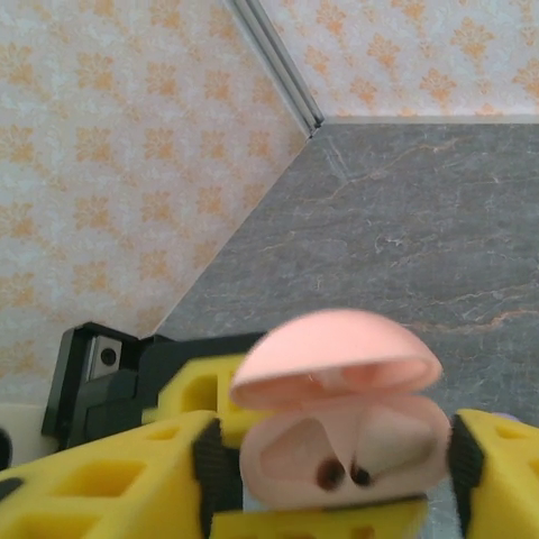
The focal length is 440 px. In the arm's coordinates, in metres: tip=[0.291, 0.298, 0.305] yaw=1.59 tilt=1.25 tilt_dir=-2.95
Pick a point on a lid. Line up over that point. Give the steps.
Lid: at (334, 353)
Spot straight below the gripper: (345, 437)
Offset right in the picture ~ 0.005 m (measured in the arm's xy plane; from this camera angle, the point appears left of the landing spot)
Offset up in the picture ~ 0.012 m
Picture right, in the arm's axes = (cos(yaw), sin(yaw)) = (cos(1.59), sin(1.59)) = (-0.019, 1.000)
Picture up, in the arm's axes = (-sin(yaw), cos(yaw)) = (-1.000, -0.019)
Move = offset right * picture right + offset up * picture up = 0.005 * (-0.019, 1.000) + 0.012 * (-1.000, -0.019) = (-0.012, 0.005) m
Goal = tip + move = (0.291, 0.298) + (-0.012, 0.005) = (0.279, 0.303) m
Distance to move = sqrt((-0.012)**2 + 0.005**2) = 0.013 m
Lined up already (within 0.02 m)? 0.013 < 0.02, so yes
